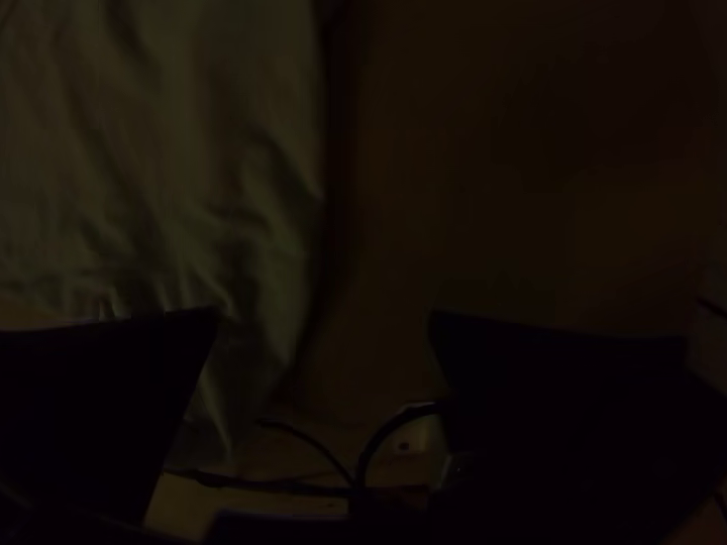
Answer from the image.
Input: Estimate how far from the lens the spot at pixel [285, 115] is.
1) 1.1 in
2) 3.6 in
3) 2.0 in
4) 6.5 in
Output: 4
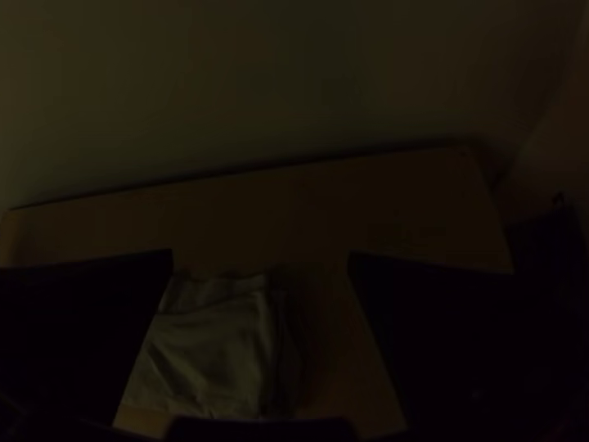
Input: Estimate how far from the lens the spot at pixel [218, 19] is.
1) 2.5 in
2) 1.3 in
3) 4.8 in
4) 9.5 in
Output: 4
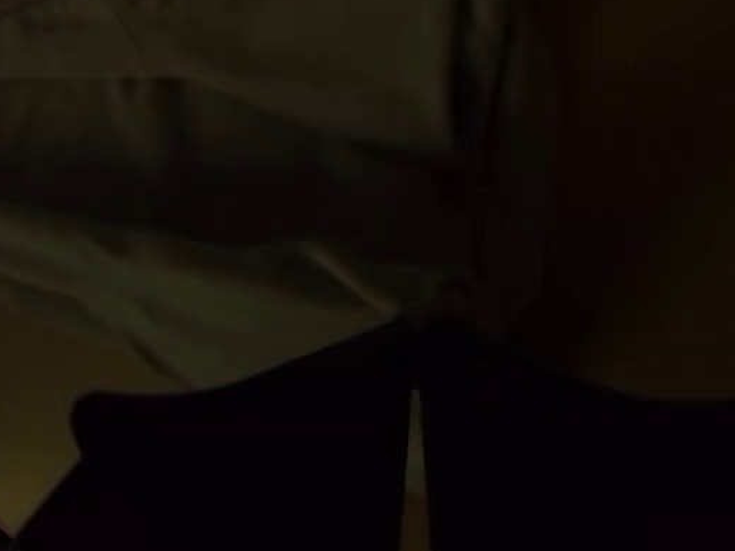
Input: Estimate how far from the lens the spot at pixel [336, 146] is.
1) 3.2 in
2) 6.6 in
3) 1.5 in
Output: 2
